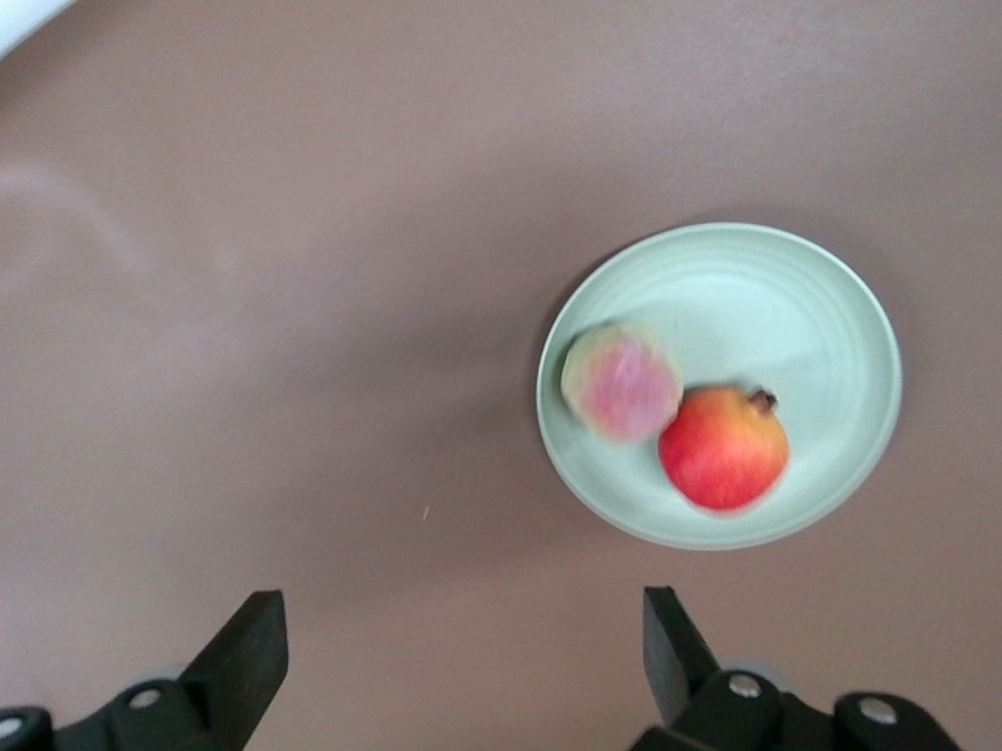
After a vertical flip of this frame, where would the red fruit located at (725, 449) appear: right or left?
Right.
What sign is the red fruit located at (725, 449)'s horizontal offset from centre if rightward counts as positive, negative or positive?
Positive.
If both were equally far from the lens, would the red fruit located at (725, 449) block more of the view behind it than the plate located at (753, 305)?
No.
